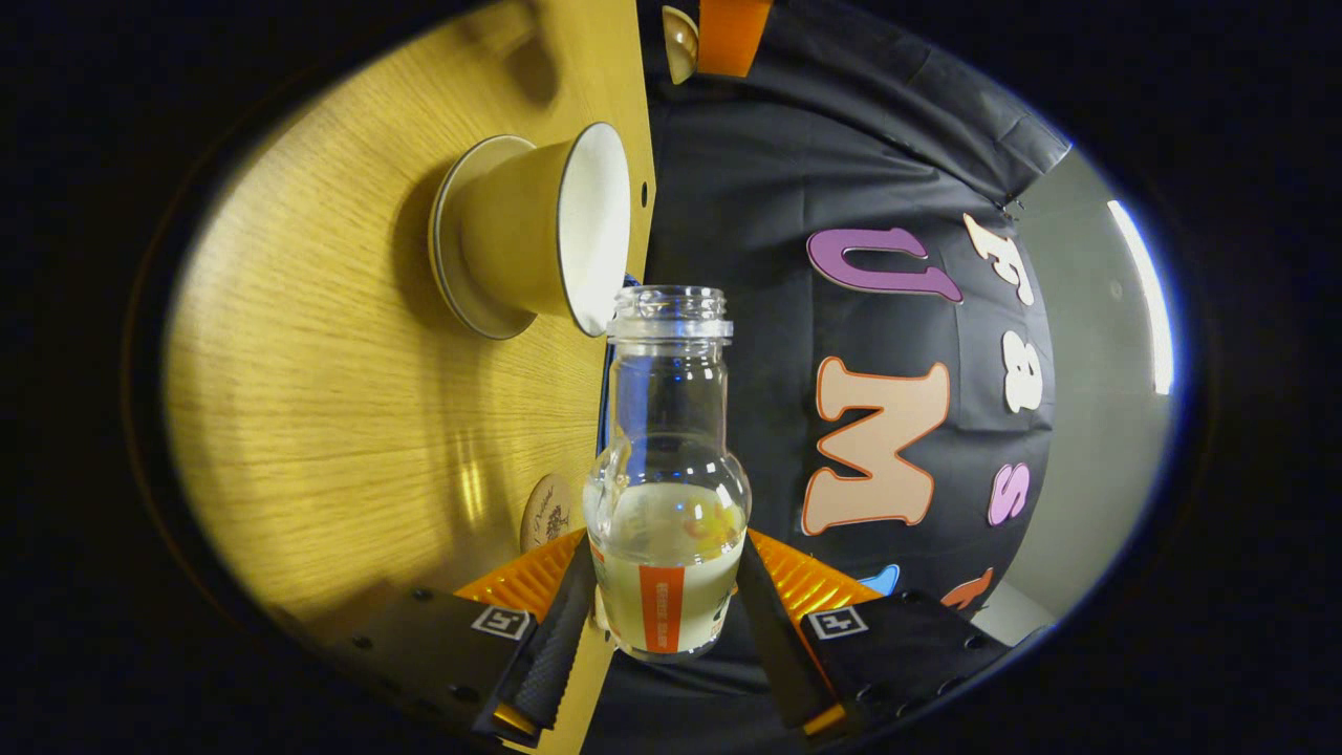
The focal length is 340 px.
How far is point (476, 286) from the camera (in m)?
0.10
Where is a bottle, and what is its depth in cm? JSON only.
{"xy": [668, 486], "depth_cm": 8.9}
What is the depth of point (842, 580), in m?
0.08
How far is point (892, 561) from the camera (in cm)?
47.3
